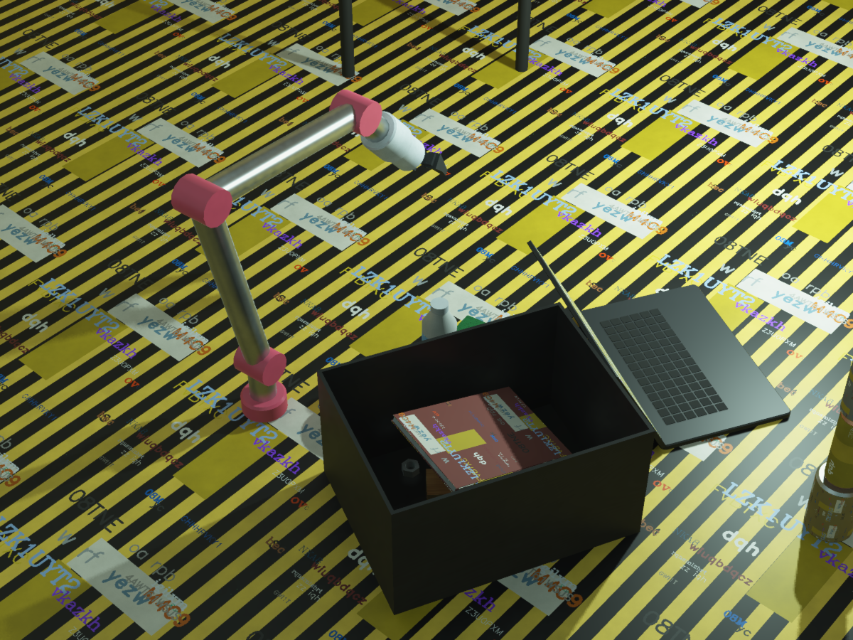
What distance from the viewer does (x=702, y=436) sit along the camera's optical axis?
2.289m

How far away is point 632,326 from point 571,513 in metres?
0.525

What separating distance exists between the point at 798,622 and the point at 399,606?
56.9 centimetres

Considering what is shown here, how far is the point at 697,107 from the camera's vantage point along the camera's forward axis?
301.8 centimetres

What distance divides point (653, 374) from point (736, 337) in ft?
0.589

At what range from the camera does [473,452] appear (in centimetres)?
208.8

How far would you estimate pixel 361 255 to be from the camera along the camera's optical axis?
2.649m

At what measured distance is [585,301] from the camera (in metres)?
2.552

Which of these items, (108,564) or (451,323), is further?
(451,323)

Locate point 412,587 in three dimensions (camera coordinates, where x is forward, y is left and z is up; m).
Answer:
(2.018, 0.020, -0.379)

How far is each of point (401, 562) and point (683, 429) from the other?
1.900ft

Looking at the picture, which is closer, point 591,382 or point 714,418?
point 591,382

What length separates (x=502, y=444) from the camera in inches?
83.69

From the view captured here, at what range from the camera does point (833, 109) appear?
3011 millimetres

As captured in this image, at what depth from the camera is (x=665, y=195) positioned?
2785 millimetres

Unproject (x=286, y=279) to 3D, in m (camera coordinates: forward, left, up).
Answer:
(2.598, 0.256, 0.073)

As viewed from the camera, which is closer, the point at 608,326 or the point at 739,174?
the point at 608,326
